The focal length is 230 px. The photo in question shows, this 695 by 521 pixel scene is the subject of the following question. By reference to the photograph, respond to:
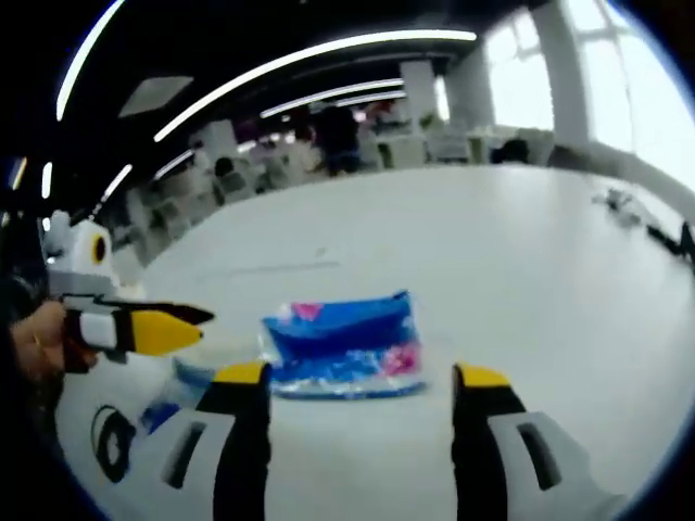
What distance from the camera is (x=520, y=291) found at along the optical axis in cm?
20.5

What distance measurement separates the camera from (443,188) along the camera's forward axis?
533 mm

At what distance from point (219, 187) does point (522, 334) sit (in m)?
3.23

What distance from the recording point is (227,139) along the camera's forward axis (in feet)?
11.28

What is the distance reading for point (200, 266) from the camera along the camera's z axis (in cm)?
43.1

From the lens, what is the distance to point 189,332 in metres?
0.11

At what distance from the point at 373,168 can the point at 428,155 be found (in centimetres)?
72.7

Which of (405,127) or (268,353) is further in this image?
(405,127)

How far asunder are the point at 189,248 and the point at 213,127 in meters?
4.34

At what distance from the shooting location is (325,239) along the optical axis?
15.75 inches

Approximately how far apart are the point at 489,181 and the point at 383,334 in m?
0.57

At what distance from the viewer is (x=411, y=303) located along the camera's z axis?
0.17m

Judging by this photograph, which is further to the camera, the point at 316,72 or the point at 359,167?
the point at 316,72

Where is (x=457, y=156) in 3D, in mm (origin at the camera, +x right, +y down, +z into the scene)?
(1274, -1379, 2521)

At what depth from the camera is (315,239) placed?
408 millimetres

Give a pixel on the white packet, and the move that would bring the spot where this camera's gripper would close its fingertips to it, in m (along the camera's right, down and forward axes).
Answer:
(341, 345), offset (-0.025, 0.011, 0.054)

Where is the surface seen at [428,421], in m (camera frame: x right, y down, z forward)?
(0.049, 0.109, 0.127)

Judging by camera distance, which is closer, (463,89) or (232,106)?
(232,106)
